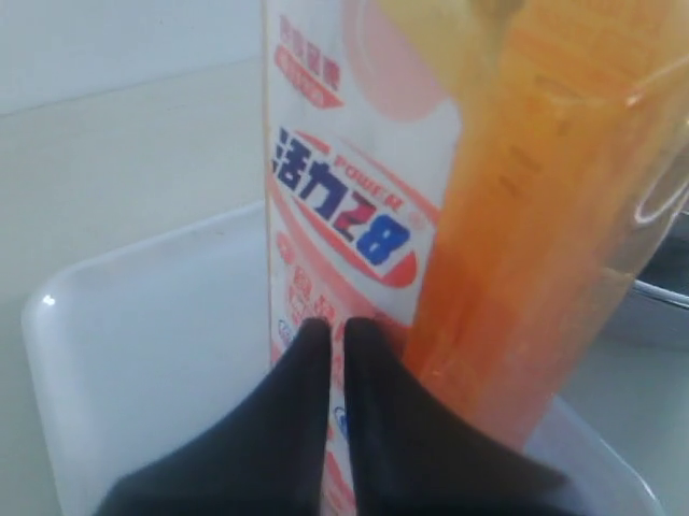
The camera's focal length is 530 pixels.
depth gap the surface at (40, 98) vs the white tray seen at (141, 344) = 6.3 inches
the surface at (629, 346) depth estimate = 10.4 inches
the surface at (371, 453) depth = 2.5 inches
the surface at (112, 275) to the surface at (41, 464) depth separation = 2.9 inches
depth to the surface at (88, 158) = 14.5 inches
